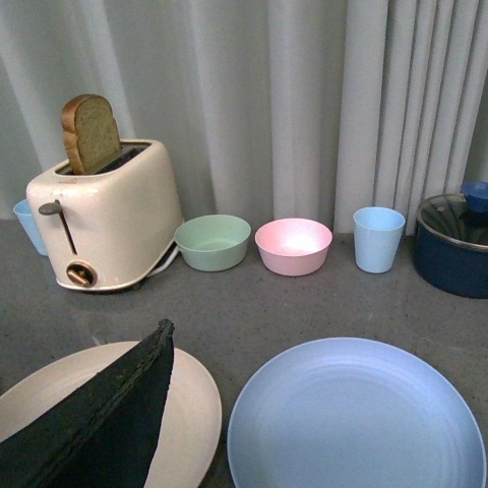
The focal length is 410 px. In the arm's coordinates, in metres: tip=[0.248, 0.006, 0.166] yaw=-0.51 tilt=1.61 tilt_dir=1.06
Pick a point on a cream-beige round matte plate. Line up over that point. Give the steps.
Cream-beige round matte plate: pixel (189, 434)
Where the gripper would land: below the image
Offset right in the image ≈ -0.122 m
Offset up in the image ≈ 0.170 m
Image right, in the arm's axes = (cos(yaw), sin(yaw)) = (cos(-0.51), sin(-0.51)) = (0.873, -0.488)
Image up, in the arm's axes = (-sin(yaw), cos(yaw)) = (0.488, 0.873)
Move = offset right · image right + offset up · image up = -0.122 · (0.873, -0.488) + 0.170 · (0.488, 0.873) = (-0.024, 0.208) m
Target = tip + move = (0.248, 0.006) + (-0.024, 0.208) = (0.224, 0.214) m
Distance to move = √((-0.024)² + 0.208²) = 0.209 m
Lined up before moving (within 0.02 m)? 0.209 ≥ 0.02, so no
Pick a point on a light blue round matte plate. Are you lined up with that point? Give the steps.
Light blue round matte plate: pixel (341, 412)
Where the gripper would land: below the image
Offset right in the image ≈ 0.020 m
Offset up in the image ≈ 0.202 m
Image right, in the arm's axes = (cos(yaw), sin(yaw)) = (cos(-0.51), sin(-0.51)) = (0.873, -0.488)
Image up, in the arm's axes = (-sin(yaw), cos(yaw)) = (0.488, 0.873)
Move = offset right · image right + offset up · image up = 0.020 · (0.873, -0.488) + 0.202 · (0.488, 0.873) = (0.116, 0.167) m
Target = tip + move = (0.248, 0.006) + (0.116, 0.167) = (0.364, 0.173) m
Distance to move = √(0.116² + 0.167²) = 0.203 m
Lined up (within 0.02 m)? 0.203 ≥ 0.02, so no
